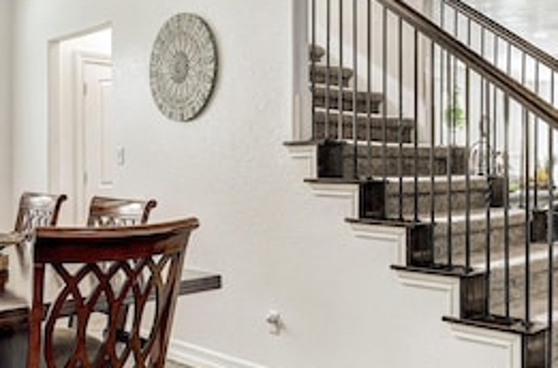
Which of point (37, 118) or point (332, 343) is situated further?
point (37, 118)

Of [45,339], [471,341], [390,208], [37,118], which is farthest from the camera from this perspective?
[37,118]

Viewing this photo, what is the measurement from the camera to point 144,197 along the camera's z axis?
4.48 meters

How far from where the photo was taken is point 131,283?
181 cm

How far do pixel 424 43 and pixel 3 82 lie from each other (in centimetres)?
356

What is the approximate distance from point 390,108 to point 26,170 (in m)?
3.07

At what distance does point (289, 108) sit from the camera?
3545mm

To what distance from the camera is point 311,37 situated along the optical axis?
3722mm

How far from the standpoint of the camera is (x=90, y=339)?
8.77 ft

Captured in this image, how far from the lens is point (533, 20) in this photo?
24.0 ft

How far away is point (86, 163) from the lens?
18.7 ft

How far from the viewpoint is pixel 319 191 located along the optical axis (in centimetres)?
338

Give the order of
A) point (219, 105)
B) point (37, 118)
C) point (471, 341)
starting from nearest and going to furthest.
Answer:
point (471, 341), point (219, 105), point (37, 118)

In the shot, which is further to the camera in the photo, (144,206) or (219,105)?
(219,105)

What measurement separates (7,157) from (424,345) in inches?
168

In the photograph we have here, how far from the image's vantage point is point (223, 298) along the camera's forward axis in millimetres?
3923

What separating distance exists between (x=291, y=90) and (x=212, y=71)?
623 mm

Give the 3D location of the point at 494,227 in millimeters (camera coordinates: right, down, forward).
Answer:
(1124, 229, 3507)

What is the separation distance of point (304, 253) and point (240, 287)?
1.78ft

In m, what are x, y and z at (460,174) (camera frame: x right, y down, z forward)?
(1.18, -0.06, 4.37)

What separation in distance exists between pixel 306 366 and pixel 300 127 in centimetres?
123

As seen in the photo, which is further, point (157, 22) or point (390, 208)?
point (157, 22)

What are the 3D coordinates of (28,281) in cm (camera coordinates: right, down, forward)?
(-89, 35, 241)
